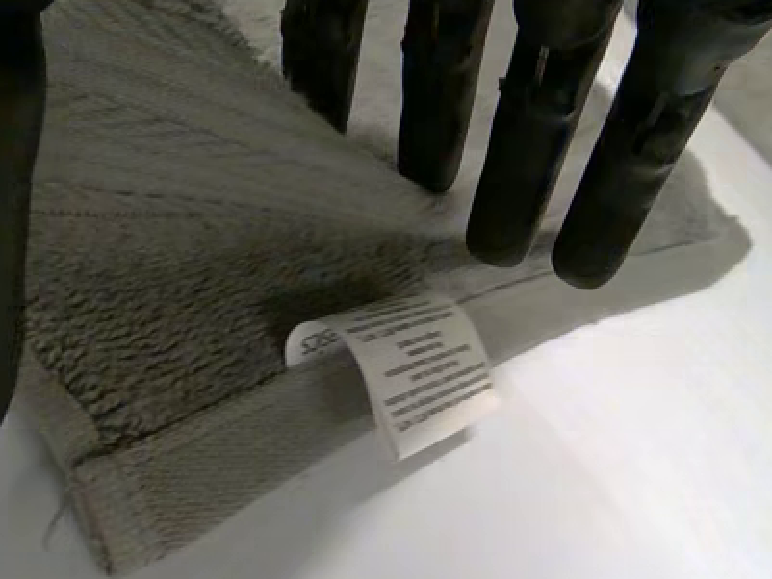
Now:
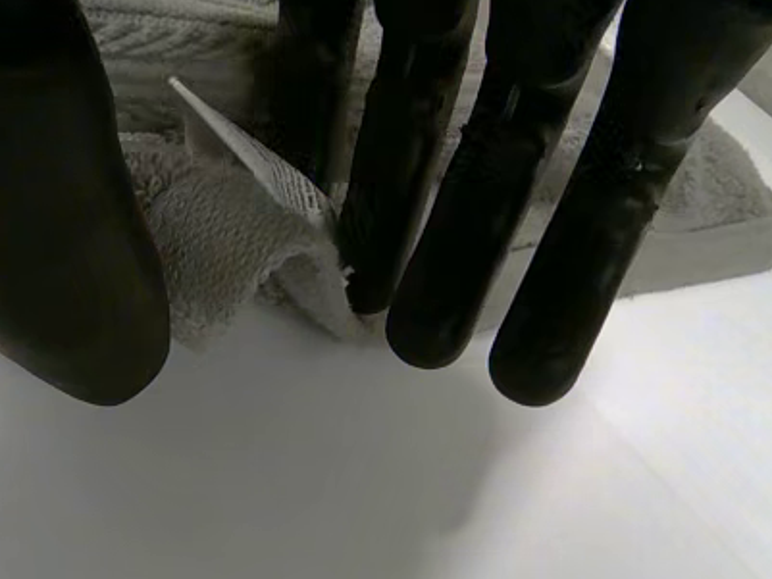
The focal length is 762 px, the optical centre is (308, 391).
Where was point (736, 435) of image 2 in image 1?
[666, 453]
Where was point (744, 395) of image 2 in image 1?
[675, 414]
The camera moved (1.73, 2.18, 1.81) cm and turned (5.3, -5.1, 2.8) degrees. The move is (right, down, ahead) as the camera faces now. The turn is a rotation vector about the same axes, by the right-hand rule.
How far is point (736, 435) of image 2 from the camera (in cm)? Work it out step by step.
Match in image 1: (666, 453)
Lens distortion: small
Corrected for the turn = (666, 453) rotated by (-5.3, 5.1, -2.8) degrees = (762, 509)
Shift in y = 509 − 435 = 74 px
Pixels from centre = 509 − 391 = 118 px
Depth = (focal length × move down − pixels from centre × move ahead) ÷ shift = (762 × 2.18 − 118 × 1.81) ÷ 74 = (1661.16 − 213.58) ÷ 74 = 1447.58 ÷ 74 = 19.6 cm
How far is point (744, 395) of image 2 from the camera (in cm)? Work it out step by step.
Match in image 1: (675, 414)
Lens distortion: small
Corrected for the turn = (675, 414) rotated by (-5.3, 5.1, -2.8) degrees = (768, 467)
Shift in y = 467 − 395 = 72 px
Pixels from centre = 467 − 391 = 76 px
Depth = (focal length × move down − pixels from centre × move ahead) ÷ shift = (762 × 2.18 − 76 × 1.81) ÷ 72 = (1661.16 − 137.56) ÷ 72 = 1523.6 ÷ 72 = 21.2 cm
